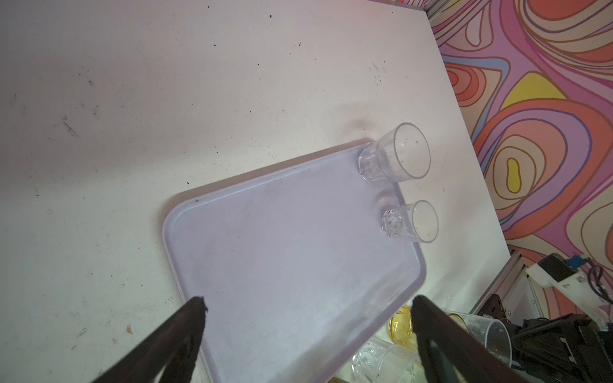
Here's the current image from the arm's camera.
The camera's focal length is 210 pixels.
Looking at this photo, is point column 167, row 182 farther from the camera than point column 340, row 183? Answer: no
Which is the closer of the two, point column 173, row 78 or point column 326, row 306? Answer: point column 173, row 78
distance from camera to point column 110, row 19 in mm? Number only. Answer: 247
Report the depth value at point column 146, row 118. Measure in mm. Number only. Answer: 247
Estimate the distance between the camera and point column 189, row 362. Measure in mm. Number only. Answer: 83
